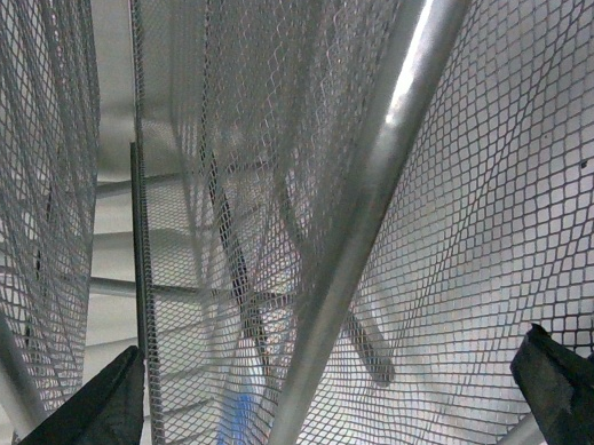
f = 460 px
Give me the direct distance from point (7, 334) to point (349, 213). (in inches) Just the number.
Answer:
3.1
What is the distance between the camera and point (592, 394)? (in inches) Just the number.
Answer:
3.1
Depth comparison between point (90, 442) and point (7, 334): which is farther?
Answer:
point (7, 334)
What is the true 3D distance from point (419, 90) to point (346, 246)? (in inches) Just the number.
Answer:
1.1
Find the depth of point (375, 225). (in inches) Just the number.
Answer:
3.2
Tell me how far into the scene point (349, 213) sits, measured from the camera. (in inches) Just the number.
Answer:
3.1
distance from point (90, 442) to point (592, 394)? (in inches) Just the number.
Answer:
3.4
